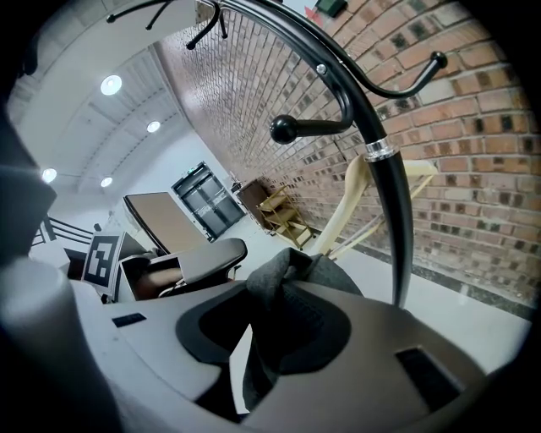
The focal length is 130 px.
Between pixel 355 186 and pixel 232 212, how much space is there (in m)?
5.280

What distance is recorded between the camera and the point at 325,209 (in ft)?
3.575

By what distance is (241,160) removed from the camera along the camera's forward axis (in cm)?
218.5

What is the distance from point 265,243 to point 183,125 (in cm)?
546.7

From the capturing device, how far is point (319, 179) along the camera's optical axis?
893 mm

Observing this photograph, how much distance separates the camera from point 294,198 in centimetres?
150.2

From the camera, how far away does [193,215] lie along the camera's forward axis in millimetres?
4804

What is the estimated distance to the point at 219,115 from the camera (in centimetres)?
146.3

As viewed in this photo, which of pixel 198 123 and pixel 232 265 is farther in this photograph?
pixel 198 123

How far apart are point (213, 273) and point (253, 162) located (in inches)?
74.78

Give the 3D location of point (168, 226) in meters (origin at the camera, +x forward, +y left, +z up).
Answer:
(1.312, 1.229, -0.135)

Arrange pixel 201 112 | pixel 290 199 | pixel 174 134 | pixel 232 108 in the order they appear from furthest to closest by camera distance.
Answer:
pixel 174 134 > pixel 201 112 > pixel 290 199 > pixel 232 108

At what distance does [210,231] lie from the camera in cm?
509.4

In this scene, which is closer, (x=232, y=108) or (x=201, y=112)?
(x=232, y=108)

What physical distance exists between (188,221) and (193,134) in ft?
14.113

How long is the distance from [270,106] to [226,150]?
7.412ft

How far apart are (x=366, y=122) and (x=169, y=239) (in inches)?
66.54

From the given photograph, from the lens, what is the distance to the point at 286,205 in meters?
1.895

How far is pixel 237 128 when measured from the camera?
136.0 cm

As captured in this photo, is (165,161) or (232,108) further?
(165,161)

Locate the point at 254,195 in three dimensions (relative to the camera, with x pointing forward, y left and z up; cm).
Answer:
(203.5, 25.5, 31.3)

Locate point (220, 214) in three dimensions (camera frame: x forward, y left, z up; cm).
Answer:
(508.3, 205.4, 3.0)

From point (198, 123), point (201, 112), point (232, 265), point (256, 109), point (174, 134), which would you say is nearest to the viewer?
point (232, 265)
